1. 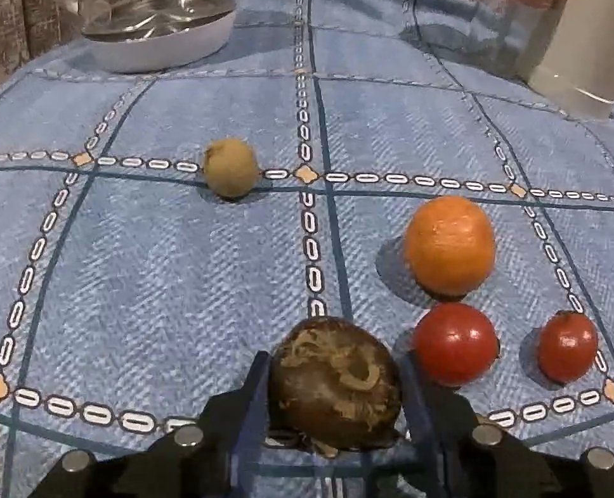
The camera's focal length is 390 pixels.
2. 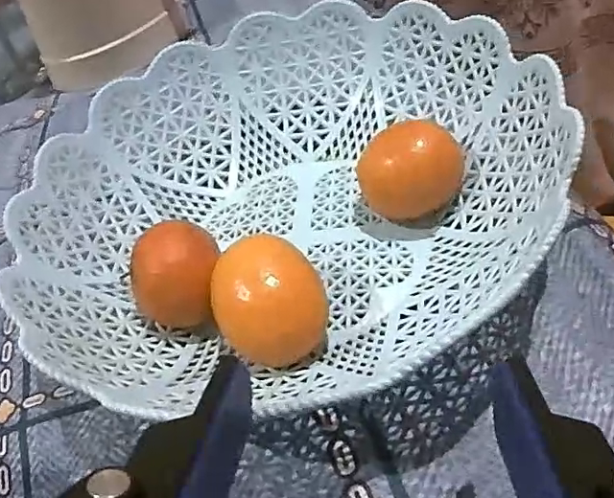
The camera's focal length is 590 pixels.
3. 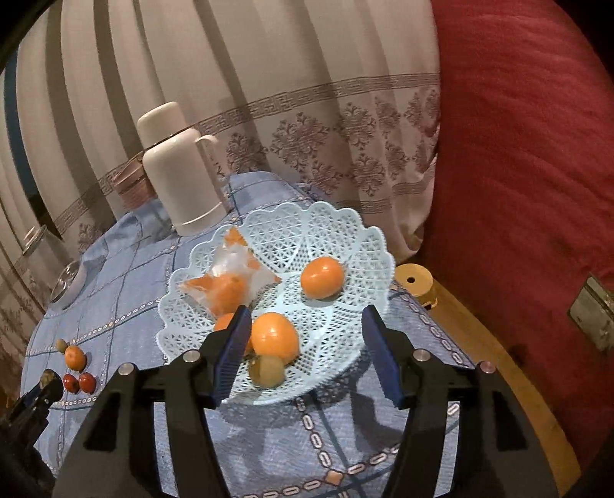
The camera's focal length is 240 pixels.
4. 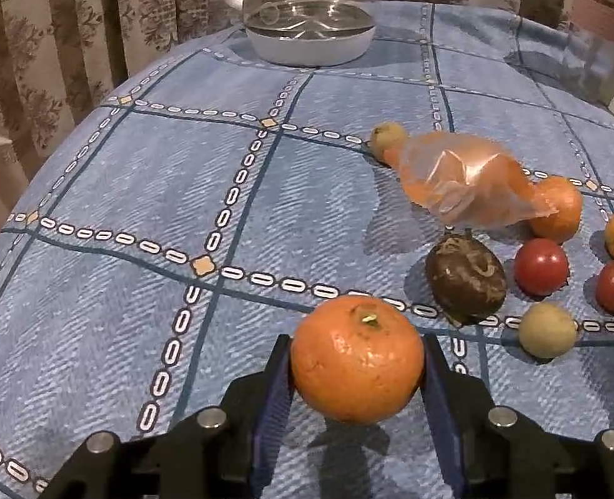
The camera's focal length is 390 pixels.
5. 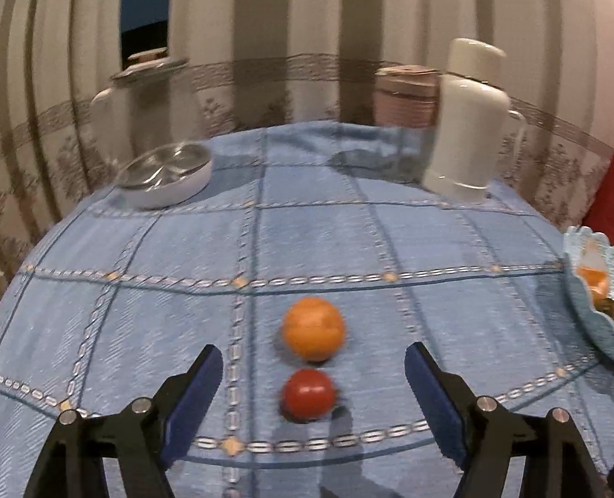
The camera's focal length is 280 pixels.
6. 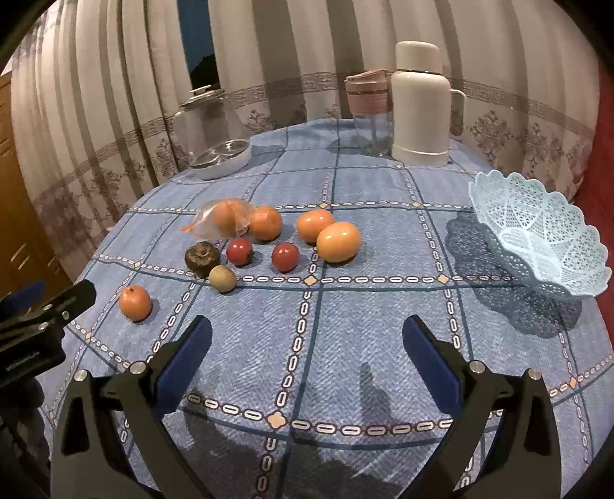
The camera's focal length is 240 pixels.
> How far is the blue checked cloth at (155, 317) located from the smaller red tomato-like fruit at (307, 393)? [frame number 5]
13.5 centimeters.
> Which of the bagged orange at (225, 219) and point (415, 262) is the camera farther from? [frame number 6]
The bagged orange at (225, 219).
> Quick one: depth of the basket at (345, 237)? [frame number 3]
23.6 centimeters.
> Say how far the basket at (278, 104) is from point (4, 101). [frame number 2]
30.2 centimeters.
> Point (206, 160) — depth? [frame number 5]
36.8 centimeters.
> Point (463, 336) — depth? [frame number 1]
11.8 centimeters.
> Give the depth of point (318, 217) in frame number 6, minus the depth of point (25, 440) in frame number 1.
14.5 centimeters.
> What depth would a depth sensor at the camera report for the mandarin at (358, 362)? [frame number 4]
9.5 centimeters.
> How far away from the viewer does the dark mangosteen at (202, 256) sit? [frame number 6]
24.1 centimeters.
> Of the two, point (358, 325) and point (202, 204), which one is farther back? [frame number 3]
Point (202, 204).
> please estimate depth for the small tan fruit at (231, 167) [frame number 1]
17.5 centimeters.
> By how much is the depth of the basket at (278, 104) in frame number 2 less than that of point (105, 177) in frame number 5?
18.0 centimeters.
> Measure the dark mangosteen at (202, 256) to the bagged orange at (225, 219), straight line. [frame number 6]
5.3 centimeters.
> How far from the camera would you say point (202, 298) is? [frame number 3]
21.3 centimeters.
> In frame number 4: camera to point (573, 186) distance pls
18.4 centimeters.
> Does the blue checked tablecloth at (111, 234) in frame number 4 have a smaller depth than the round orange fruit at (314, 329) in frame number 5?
No.
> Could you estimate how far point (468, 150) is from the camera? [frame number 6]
44.0 centimeters.
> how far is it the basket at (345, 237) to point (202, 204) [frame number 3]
28.4 centimeters.
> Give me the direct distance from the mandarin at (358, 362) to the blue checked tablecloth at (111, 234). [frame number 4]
16.2 centimeters.
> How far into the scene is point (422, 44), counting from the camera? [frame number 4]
41.6 centimeters.
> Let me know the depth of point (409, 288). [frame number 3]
89.9 centimeters.
